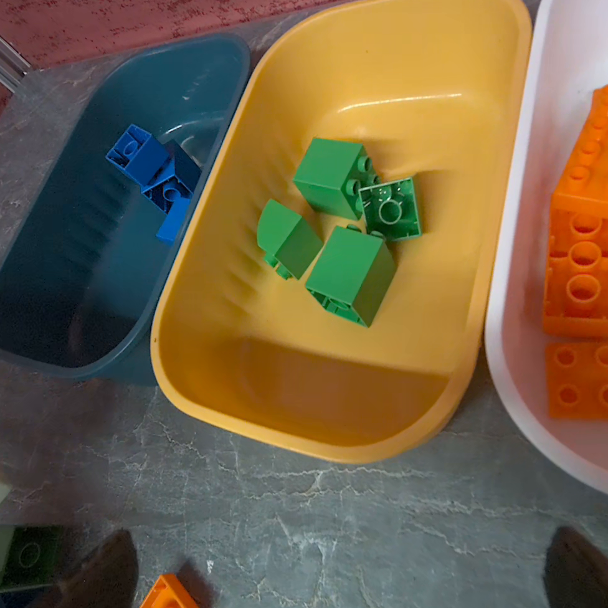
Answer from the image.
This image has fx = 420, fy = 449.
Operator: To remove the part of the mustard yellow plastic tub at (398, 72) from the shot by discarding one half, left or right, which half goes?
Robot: right
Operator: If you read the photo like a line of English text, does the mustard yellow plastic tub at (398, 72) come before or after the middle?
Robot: after
